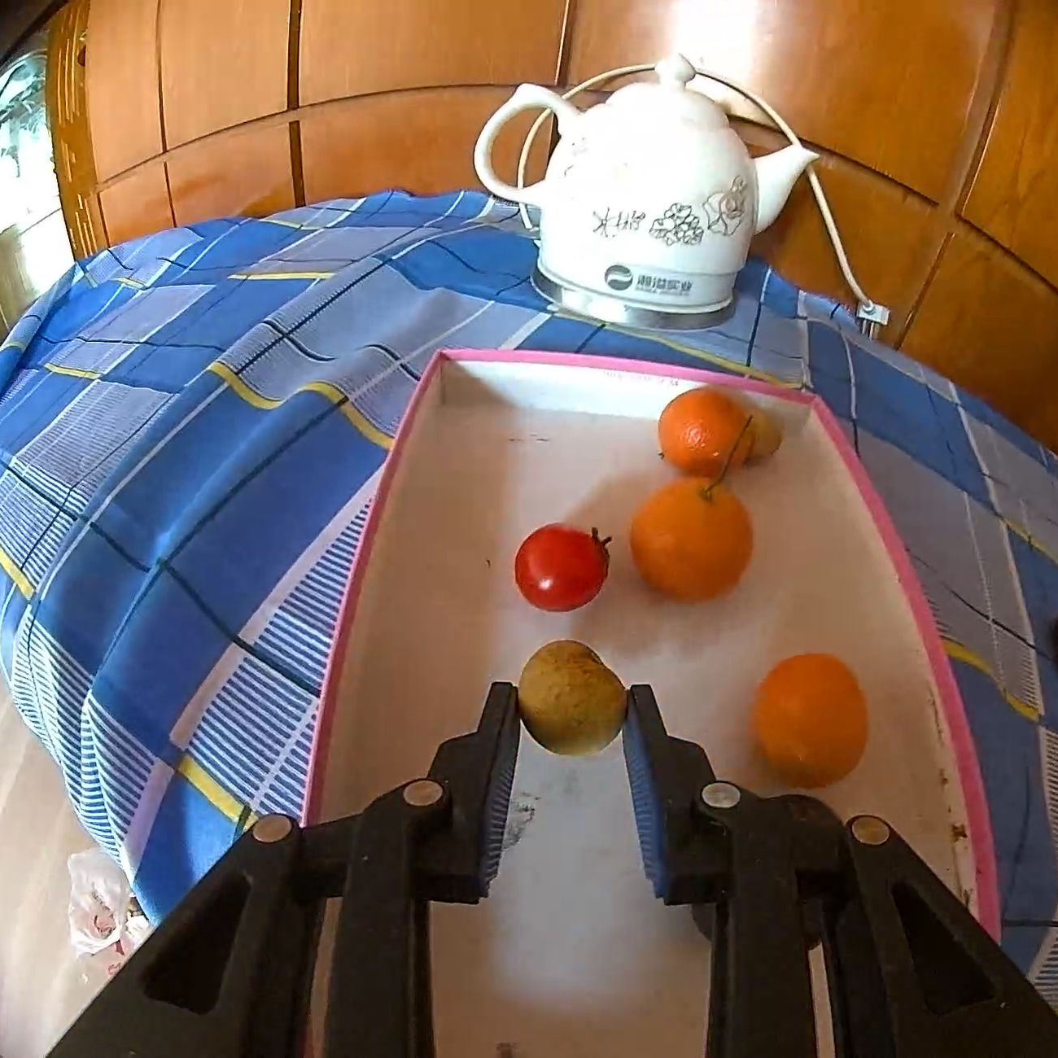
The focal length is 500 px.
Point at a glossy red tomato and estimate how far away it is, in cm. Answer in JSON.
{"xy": [562, 568], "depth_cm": 14.8}
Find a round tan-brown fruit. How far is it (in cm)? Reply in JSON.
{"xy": [572, 709], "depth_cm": 10.7}
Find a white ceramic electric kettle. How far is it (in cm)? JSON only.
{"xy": [645, 212], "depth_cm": 23.7}
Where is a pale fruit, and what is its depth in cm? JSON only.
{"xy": [767, 440], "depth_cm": 21.0}
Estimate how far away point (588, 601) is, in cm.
15.8
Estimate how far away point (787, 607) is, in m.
0.17
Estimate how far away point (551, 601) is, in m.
0.15
